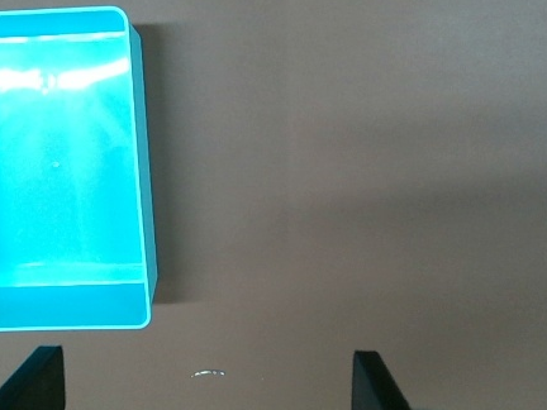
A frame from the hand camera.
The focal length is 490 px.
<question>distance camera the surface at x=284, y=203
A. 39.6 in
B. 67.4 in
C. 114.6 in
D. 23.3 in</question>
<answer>D. 23.3 in</answer>
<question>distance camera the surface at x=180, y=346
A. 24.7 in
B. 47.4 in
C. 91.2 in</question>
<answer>A. 24.7 in</answer>
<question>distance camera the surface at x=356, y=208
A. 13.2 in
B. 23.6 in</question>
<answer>B. 23.6 in</answer>
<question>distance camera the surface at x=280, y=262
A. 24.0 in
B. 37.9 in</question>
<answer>A. 24.0 in</answer>
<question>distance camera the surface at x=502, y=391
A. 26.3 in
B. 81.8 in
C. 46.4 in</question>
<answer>A. 26.3 in</answer>
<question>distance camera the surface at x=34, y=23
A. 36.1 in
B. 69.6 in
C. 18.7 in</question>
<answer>C. 18.7 in</answer>
